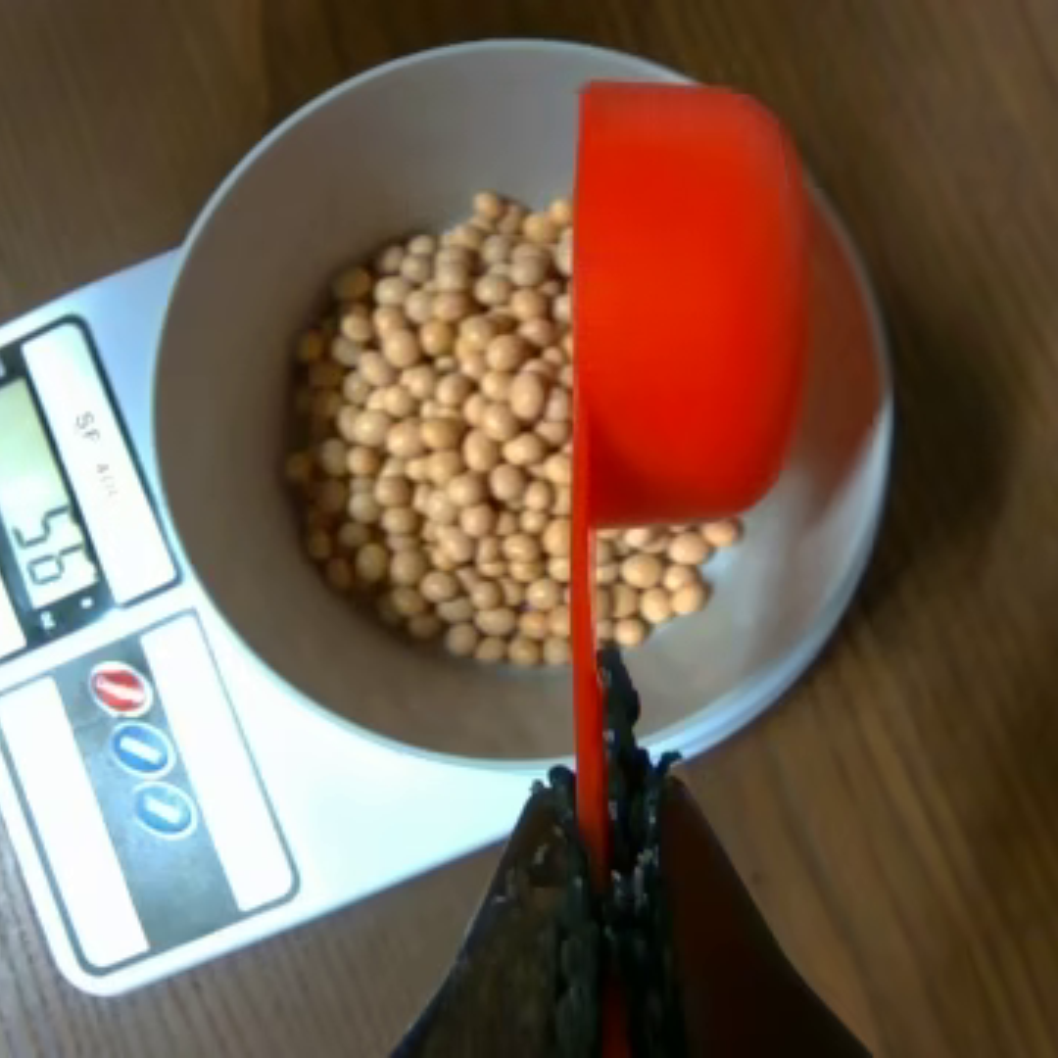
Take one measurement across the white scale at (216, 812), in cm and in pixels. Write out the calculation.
Real size ≈ 15.2 cm
Edges: (54, 300), (318, 916)
Size in pixels = sqrt((318 - 54)^2 + (916 - 300)^2) = 670 px
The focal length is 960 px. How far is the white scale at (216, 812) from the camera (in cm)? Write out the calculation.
Distance from the camera = focal length * real size / size in pixels = 960 * 15.2 / 670 = 21.8 cm
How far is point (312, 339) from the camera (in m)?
0.182
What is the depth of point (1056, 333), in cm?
23.9
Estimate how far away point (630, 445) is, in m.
0.116
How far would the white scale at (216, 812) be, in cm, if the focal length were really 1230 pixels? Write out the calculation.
Distance from the camera = focal length * real size / size in pixels = 1230 * 15.2 / 670 = 27.9 cm
